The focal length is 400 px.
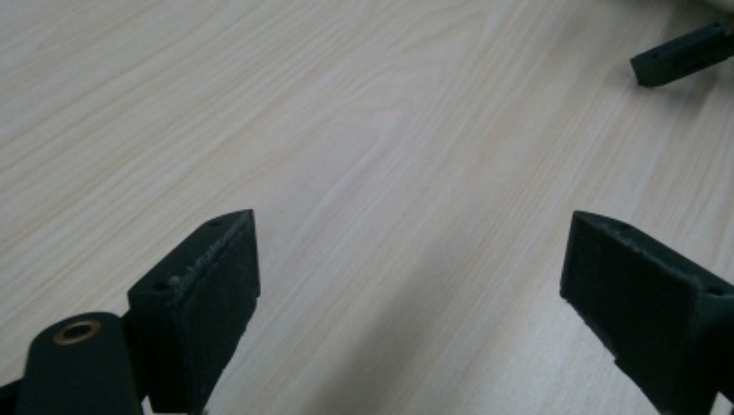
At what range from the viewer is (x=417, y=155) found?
0.203 meters

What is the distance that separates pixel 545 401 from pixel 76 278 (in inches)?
7.76

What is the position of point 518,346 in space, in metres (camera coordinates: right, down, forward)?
(0.062, 0.057, 0.161)

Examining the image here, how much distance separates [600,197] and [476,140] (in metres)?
0.068

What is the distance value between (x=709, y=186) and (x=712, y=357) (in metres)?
0.185

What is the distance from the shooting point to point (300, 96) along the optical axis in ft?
0.716

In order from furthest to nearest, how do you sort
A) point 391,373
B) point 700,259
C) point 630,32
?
point 630,32
point 700,259
point 391,373

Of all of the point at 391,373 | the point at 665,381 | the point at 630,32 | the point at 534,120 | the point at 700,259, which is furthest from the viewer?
the point at 630,32

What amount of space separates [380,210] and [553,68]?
146 mm

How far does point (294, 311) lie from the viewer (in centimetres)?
16.5

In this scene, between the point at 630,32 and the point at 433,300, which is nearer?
the point at 433,300

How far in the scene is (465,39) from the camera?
24.7cm

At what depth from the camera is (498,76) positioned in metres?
0.233

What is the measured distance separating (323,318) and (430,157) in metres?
0.095

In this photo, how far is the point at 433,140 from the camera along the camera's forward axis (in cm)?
20.8

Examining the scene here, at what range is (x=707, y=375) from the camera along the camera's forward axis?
65 millimetres

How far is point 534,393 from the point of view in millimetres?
153

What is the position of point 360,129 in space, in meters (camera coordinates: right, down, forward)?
(-0.003, -0.041, 0.209)

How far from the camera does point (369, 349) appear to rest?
0.159 metres

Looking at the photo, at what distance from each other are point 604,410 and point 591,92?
170 millimetres

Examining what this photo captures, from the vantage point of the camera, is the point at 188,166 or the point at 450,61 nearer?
the point at 188,166

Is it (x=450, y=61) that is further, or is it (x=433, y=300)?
(x=450, y=61)

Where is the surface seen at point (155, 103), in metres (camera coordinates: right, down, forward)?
(-0.112, -0.055, 0.213)
